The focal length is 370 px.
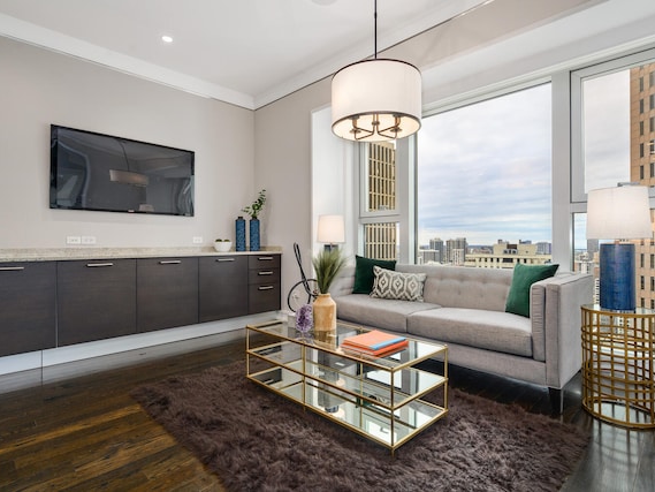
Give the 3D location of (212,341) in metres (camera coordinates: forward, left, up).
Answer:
(3.71, 1.16, -0.96)

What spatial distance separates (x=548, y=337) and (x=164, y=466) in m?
2.15

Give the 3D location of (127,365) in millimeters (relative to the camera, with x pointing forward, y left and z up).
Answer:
(2972, 1629, -972)

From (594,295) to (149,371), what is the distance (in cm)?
344

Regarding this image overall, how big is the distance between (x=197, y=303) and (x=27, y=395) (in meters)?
1.52

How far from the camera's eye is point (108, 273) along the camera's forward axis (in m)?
3.08

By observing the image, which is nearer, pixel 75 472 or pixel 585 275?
pixel 75 472

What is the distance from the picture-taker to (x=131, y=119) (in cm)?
367

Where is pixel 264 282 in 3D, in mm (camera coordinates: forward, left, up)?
(4266, 732, -422)

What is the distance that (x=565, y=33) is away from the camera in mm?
2745

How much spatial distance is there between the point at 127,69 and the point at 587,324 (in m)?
4.35

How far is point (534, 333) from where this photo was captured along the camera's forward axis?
7.56ft

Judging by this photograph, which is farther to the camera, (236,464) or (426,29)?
(426,29)

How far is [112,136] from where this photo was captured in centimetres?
351

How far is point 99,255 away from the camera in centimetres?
312

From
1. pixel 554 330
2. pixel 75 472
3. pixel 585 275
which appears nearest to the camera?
pixel 75 472

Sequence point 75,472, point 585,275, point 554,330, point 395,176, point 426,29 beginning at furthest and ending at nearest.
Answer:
1. point 395,176
2. point 426,29
3. point 585,275
4. point 554,330
5. point 75,472

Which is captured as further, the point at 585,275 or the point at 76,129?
the point at 76,129

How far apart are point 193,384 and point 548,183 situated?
10.5 ft

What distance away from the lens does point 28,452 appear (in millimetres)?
1706

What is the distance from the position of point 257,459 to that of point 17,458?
3.64 feet

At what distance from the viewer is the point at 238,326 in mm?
4304

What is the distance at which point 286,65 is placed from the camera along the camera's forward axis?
392cm
